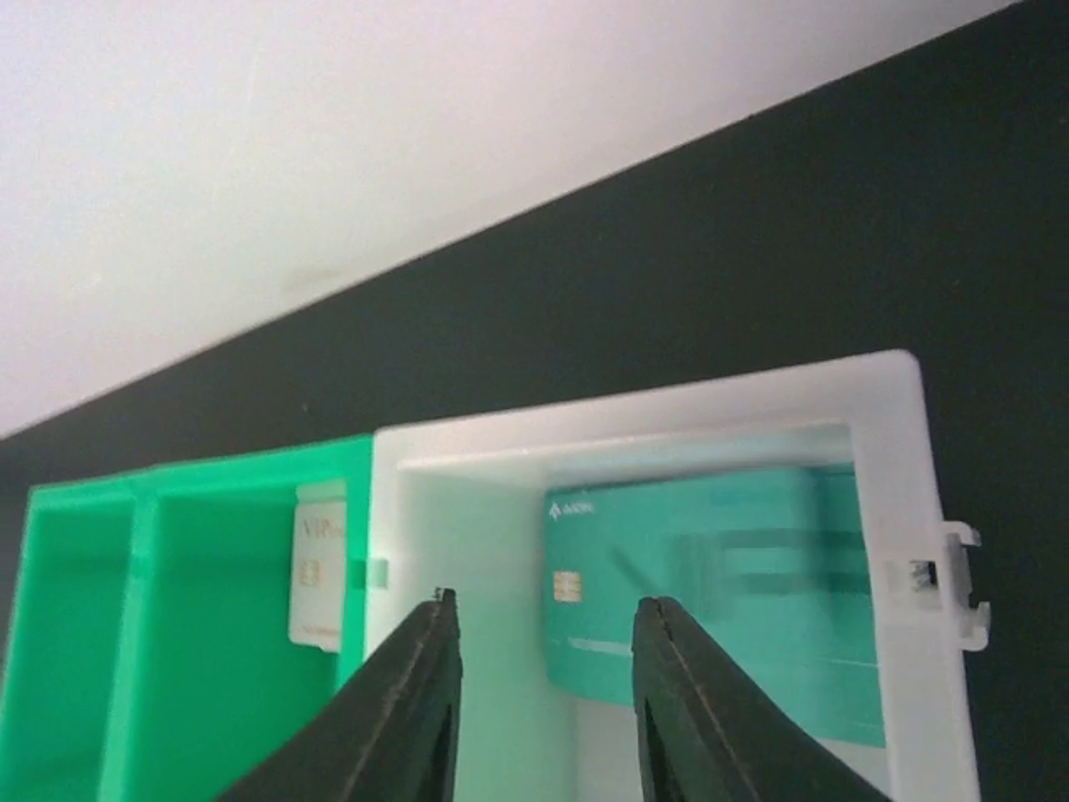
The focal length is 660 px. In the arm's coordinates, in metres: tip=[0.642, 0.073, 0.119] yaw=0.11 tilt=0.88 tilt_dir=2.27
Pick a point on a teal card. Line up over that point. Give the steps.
Teal card: pixel (735, 593)
Where the gripper would land: (734, 604)
Offset right in the picture ≈ 0.000 m
Offset up in the picture ≈ 0.002 m
Picture right, in the arm's axes = (cos(yaw), sin(yaw)) = (cos(0.11), sin(0.11)) = (0.994, 0.110)
Picture up, in the arm's axes = (-sin(yaw), cos(yaw)) = (-0.110, 0.994)
Move = offset right × picture right + offset up × picture up = 0.000 × (0.994, 0.110) + 0.002 × (-0.110, 0.994) = (0.000, 0.002) m
New position = tip + move = (0.642, 0.073) + (0.000, 0.002) = (0.642, 0.075) m
Length of the move = √(0.000² + 0.002²) = 0.002 m
Lined up already (within 0.02 m)? 0.002 < 0.02, so yes
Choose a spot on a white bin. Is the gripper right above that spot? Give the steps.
White bin: pixel (633, 420)
Where the gripper would land: (734, 604)
Offset right in the picture ≈ 0.001 m
Offset up in the picture ≈ 0.036 m
Picture right, in the arm's axes = (cos(yaw), sin(yaw)) = (cos(0.11), sin(0.11)) = (0.994, 0.110)
Picture up, in the arm's axes = (-sin(yaw), cos(yaw)) = (-0.110, 0.994)
Move = offset right × picture right + offset up × picture up = 0.001 × (0.994, 0.110) + 0.036 × (-0.110, 0.994) = (-0.003, 0.036) m
New position = tip + move = (0.642, 0.073) + (-0.003, 0.036) = (0.639, 0.109) m
Length of the move = √((-0.003)² + 0.036²) = 0.036 m
Lined up (within 0.02 m)? 0.036 ≥ 0.02, so no
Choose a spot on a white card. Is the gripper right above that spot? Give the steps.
White card: pixel (318, 560)
Where the gripper would land: (734, 604)
Offset right in the picture ≈ -0.160 m
Offset up in the picture ≈ 0.011 m
Picture right, in the arm's axes = (cos(yaw), sin(yaw)) = (cos(0.11), sin(0.11)) = (0.994, 0.110)
Picture up, in the arm's axes = (-sin(yaw), cos(yaw)) = (-0.110, 0.994)
Move = offset right × picture right + offset up × picture up = -0.160 × (0.994, 0.110) + 0.011 × (-0.110, 0.994) = (-0.160, -0.007) m
New position = tip + move = (0.642, 0.073) + (-0.160, -0.007) = (0.482, 0.066) m
Length of the move = √((-0.160)² + (-0.007)²) = 0.160 m
Lined up (within 0.02 m)? 0.160 ≥ 0.02, so no
